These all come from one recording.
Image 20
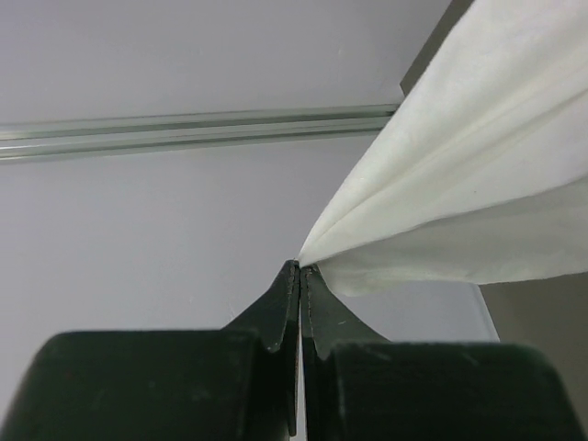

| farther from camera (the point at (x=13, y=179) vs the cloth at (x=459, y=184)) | The point at (x=13, y=179). |
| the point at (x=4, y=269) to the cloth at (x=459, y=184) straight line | 0.41 metres. |
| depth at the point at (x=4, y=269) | 0.35 metres. |
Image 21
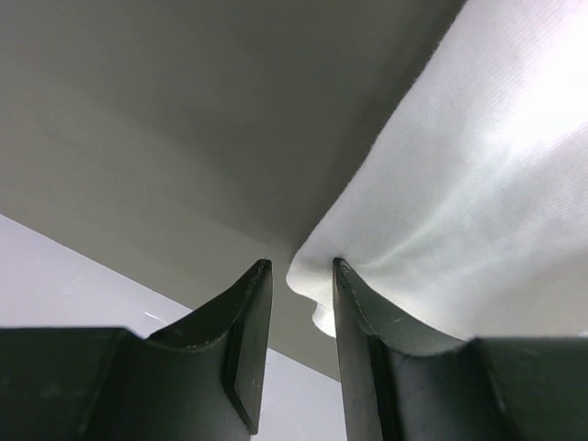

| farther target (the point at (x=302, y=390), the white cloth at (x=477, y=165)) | The point at (x=302, y=390). |
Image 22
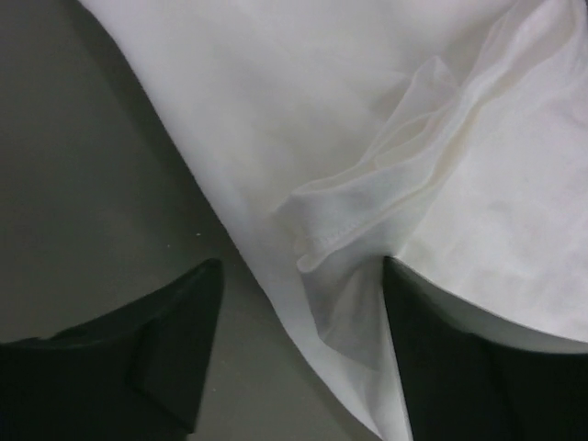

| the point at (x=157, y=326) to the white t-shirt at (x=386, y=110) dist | 0.13 metres. |
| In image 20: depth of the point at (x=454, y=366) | 0.03 metres. |
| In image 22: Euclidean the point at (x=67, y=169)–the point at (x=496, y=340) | 0.16 metres. |
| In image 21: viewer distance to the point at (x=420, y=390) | 0.04 metres. |
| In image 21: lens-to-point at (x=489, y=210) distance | 0.10 metres. |
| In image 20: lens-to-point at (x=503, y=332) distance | 0.34 metres. |
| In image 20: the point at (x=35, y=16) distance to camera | 0.28 metres. |
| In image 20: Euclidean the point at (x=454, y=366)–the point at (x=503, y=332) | 0.37 metres. |
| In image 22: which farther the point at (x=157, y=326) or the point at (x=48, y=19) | The point at (x=48, y=19). |
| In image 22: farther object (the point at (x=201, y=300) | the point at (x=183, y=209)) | The point at (x=183, y=209). |
